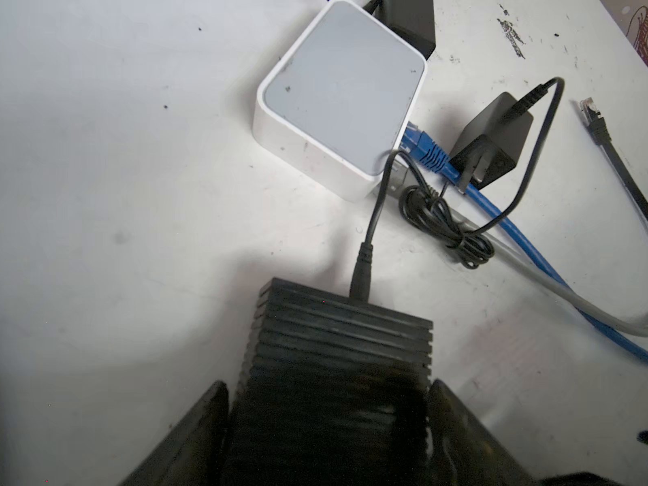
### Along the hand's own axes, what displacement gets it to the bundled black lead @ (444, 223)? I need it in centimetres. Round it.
6 right; 3 up; 6 forward

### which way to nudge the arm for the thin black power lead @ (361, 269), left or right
right

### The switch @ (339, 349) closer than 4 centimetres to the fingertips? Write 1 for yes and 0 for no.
1

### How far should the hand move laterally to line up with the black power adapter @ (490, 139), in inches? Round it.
4 right

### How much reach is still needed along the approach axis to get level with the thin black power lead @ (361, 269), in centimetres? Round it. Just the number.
3

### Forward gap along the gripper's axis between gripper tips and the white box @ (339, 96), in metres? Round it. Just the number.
0.09

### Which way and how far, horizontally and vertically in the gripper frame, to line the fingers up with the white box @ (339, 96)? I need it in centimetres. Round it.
1 right; 9 up

